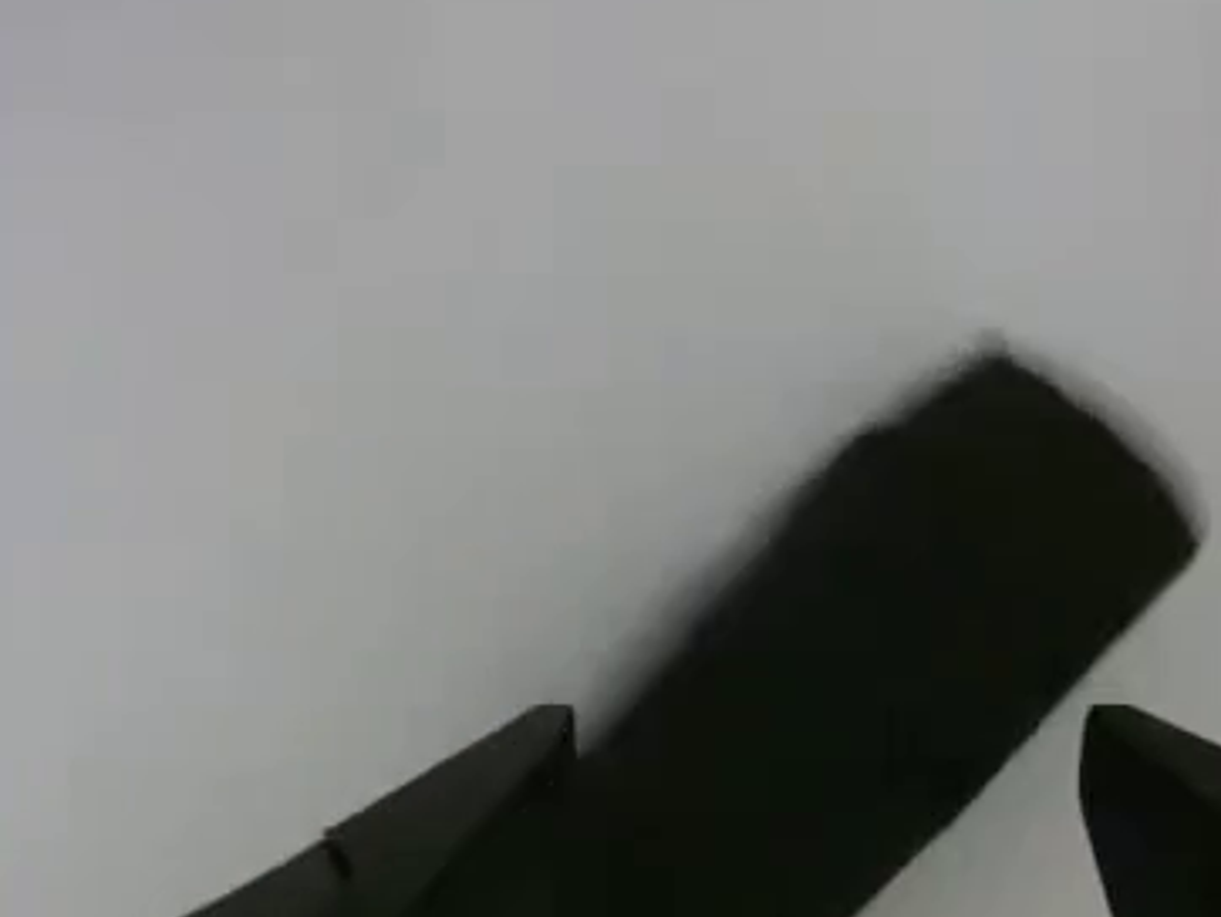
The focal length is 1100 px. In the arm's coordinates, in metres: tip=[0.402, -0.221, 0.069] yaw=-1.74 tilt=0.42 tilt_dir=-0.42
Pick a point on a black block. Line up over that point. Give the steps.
Black block: at (885, 672)
Spot straight below the gripper: (765, 710)
Offset right in the picture ≈ 0.016 m
Offset up in the picture ≈ 0.005 m
Picture right, in the arm's axes = (cos(yaw), sin(yaw)) = (cos(-1.74), sin(-1.74)) = (-0.168, -0.986)
Picture up, in the arm's axes = (-sin(yaw), cos(yaw)) = (0.986, -0.168)
Move = offset right × picture right + offset up × picture up = 0.016 × (-0.168, -0.986) + 0.005 × (0.986, -0.168) = (0.002, -0.017) m
Goal = tip + move = (0.402, -0.221) + (0.002, -0.017) = (0.404, -0.238) m
Distance to move = √(0.002² + (-0.017)²) = 0.017 m
Already lined up (within 0.02 m)? 0.017 < 0.02, so yes
